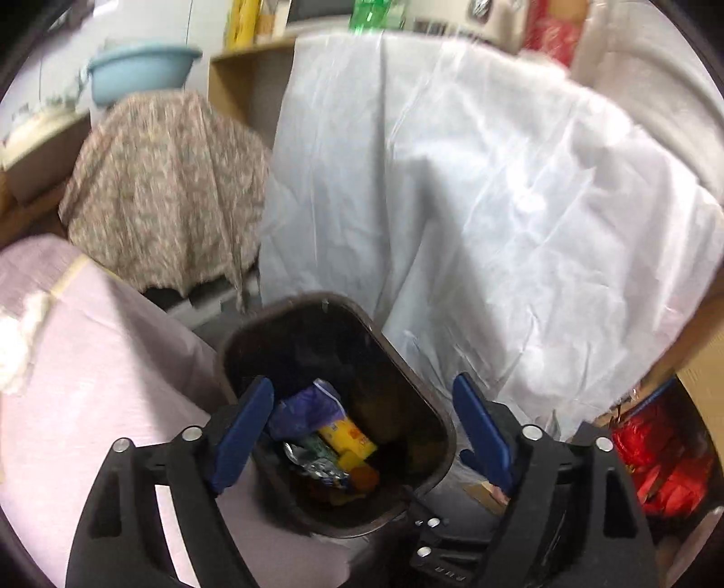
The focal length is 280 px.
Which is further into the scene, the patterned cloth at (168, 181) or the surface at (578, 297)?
That would be the patterned cloth at (168, 181).

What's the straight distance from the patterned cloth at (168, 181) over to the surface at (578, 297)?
Looks like 77.7 centimeters.

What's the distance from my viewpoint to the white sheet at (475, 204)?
Somewhere near 25.3 centimeters.

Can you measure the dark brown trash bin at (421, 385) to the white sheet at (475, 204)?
That's roughly 21.5 centimeters.

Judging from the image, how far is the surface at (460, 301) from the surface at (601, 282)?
About 17.0 centimeters, straight-line.

